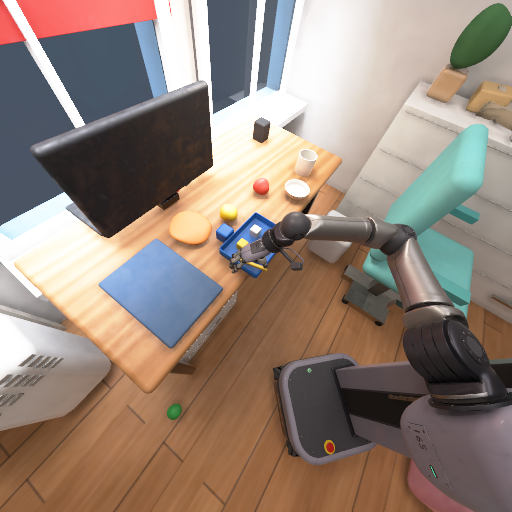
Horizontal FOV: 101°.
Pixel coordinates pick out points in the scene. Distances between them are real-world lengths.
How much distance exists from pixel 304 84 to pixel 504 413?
2132 mm

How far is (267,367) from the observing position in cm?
124.9

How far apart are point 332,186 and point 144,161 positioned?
1.97 m

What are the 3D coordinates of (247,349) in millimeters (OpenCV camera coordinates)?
(-52, 577, 1286)

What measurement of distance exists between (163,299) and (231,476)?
1.02 meters

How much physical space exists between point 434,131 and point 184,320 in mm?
1534

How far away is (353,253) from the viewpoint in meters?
1.76

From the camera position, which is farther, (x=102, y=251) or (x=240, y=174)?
(x=240, y=174)

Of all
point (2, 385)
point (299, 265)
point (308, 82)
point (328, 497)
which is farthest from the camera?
point (308, 82)

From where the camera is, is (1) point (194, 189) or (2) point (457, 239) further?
(2) point (457, 239)

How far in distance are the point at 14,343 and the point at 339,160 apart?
4.949ft

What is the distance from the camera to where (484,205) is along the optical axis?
1208 millimetres

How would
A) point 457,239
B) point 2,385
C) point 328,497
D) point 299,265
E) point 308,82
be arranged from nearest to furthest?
1. point 299,265
2. point 2,385
3. point 328,497
4. point 457,239
5. point 308,82

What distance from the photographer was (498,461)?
0.944 ft

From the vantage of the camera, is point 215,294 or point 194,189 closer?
point 215,294

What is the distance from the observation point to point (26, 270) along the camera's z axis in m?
0.62

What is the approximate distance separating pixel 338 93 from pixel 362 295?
154.2 centimetres

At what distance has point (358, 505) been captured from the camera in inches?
39.32

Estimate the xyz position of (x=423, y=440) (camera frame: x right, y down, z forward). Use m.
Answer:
(0.313, 0.345, 0.389)

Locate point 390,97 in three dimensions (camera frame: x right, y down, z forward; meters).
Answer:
(0.934, -1.101, 1.446)

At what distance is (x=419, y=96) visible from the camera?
3.877 ft

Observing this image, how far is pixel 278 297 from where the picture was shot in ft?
4.86

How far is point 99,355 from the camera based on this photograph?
41.75 inches
